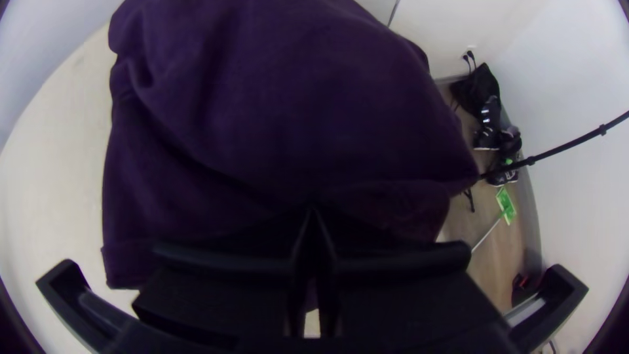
| camera distance difference the spot at column 496, row 122 vs the spot at column 335, row 120 | 88.4 cm |
| the wooden floor at pixel column 485, row 262-the spot at column 260, row 200 closer to camera | the spot at column 260, row 200 |
| depth reading for the spot at column 158, row 228 | 10.7 cm |
| the spot at column 276, row 192 camera range | 11.7 cm |
| the spot at column 498, row 189 camera range | 100.7 cm |
| est. distance the wooden floor at pixel column 485, row 262 to the spot at column 496, row 122 | 82.1 cm |
| line length the spot at column 335, row 120 to the spot at column 479, row 59 | 127.5 cm |
